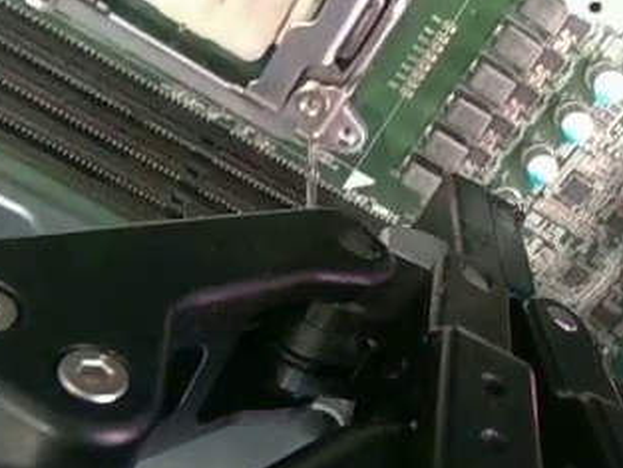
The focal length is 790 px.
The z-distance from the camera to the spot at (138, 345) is 3.1 in.
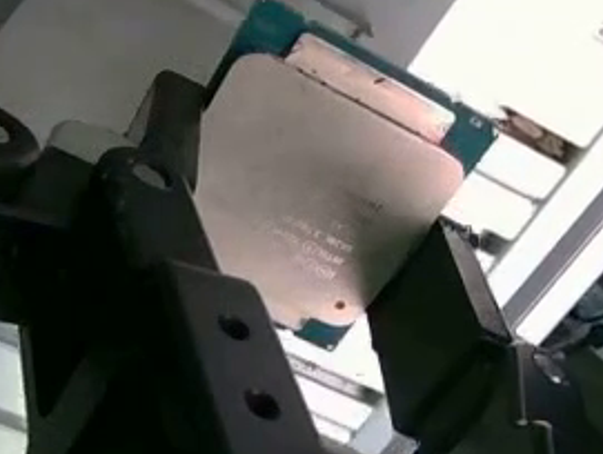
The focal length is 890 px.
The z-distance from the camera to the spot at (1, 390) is 13.3 in.
